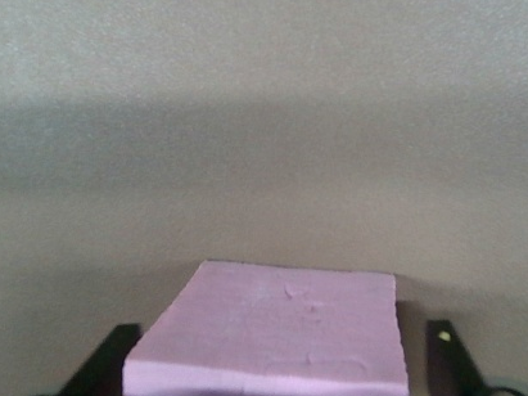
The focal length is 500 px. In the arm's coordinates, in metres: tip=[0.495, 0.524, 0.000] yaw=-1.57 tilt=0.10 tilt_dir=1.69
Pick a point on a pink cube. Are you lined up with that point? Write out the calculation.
Pink cube: pixel (270, 352)
Where the gripper would land: (287, 327)
Gap right in the image ≈ 0.005 m (as if seen from straight overhead; perspective puts the point's pixel left of the landing spot)
Gap up in the image ≈ 0.021 m (as if seen from straight overhead; perspective puts the point's pixel below the landing spot)
Image right, in the arm's axes = (cos(yaw), sin(yaw)) = (cos(-1.57), sin(-1.57)) = (0.001, -1.000)
Image up, in the arm's axes = (-sin(yaw), cos(yaw)) = (1.000, 0.001)
Move = gap right × image right + gap up × image up = 0.005 × (0.001, -1.000) + 0.021 × (1.000, 0.001) = (0.021, -0.005) m
Target = tip + move = (0.495, 0.524) + (0.021, -0.005) = (0.516, 0.519) m
Distance to move = √(0.021² + (-0.005)²) = 0.022 m
Lined up (within 0.02 m)? 0.022 ≥ 0.02, so no
